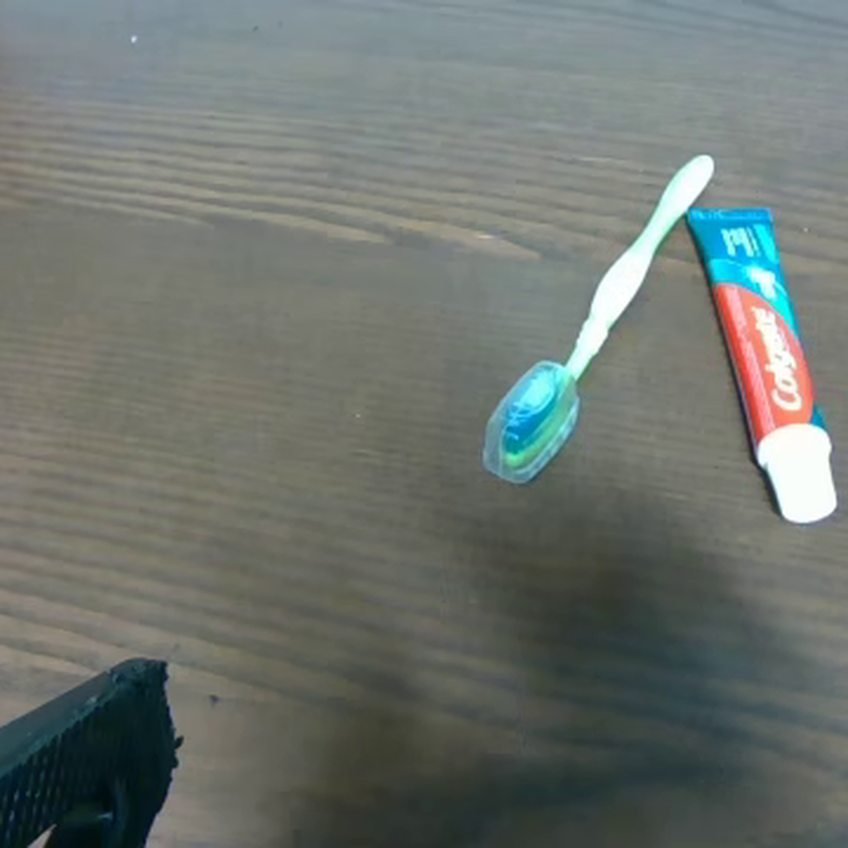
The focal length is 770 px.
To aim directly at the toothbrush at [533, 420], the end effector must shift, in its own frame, down.
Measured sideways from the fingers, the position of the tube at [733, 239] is 0.082 metres right.
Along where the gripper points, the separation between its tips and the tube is 0.227 metres.
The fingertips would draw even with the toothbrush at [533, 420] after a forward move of 0.140 metres.
